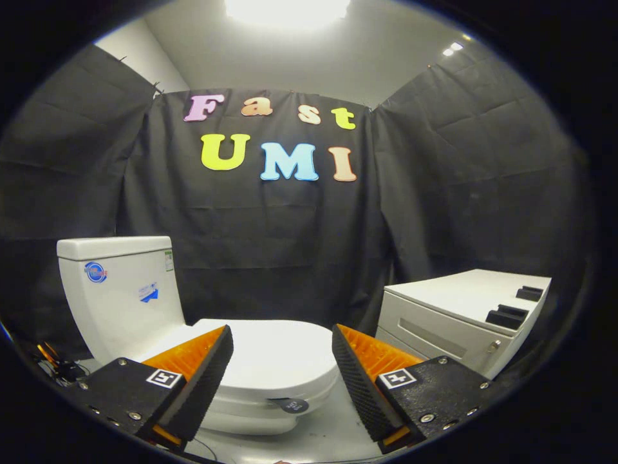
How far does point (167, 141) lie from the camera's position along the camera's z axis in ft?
3.06

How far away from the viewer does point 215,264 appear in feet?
3.20

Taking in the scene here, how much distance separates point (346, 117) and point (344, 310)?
1.52 meters

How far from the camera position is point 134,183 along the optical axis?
83.2cm

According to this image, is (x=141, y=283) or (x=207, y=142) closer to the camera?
(x=141, y=283)

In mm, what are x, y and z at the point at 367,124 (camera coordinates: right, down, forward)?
(445, -900, 1312)

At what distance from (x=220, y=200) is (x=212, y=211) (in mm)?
80

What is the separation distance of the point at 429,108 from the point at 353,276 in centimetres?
124.0

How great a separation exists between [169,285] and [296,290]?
744 mm

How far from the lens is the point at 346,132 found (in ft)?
4.30

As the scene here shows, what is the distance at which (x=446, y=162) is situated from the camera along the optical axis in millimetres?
820

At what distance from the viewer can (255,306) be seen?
1.03 metres

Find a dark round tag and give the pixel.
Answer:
[293,405]

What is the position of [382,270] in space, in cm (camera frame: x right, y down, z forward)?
(44.2, 26.2, 119.7)

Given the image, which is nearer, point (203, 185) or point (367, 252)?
point (203, 185)

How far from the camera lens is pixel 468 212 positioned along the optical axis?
729mm

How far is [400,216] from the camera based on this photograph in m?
1.07

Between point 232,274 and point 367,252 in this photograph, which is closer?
point 232,274
